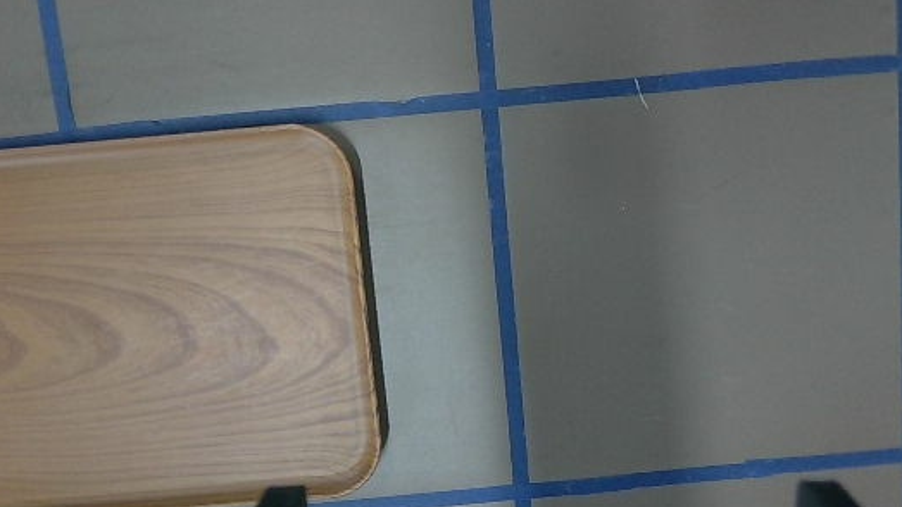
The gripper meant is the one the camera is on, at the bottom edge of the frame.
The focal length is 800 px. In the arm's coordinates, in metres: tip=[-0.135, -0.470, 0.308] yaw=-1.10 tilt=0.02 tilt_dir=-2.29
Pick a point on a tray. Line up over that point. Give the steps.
Tray: pixel (135, 318)
Spot straight below the gripper: (502, 248)
Error right in the image: about -0.218 m
Error up in the image: about -0.040 m
Image right, in the arm's axes = (cos(yaw), sin(yaw)) = (cos(-1.10), sin(-1.10)) = (0.454, -0.891)
Image up, in the arm's axes = (-sin(yaw), cos(yaw)) = (0.891, 0.454)
Move = error right * image right + error up * image up = -0.218 * (0.454, -0.891) + (-0.040) * (0.891, 0.454) = (-0.135, 0.176) m
New position = tip + move = (-0.135, -0.470) + (-0.135, 0.176) = (-0.270, -0.294) m
Distance to move = sqrt((-0.135)^2 + 0.176^2) = 0.222 m
Already lined up (within 0.02 m)? 0.222 >= 0.02, so no
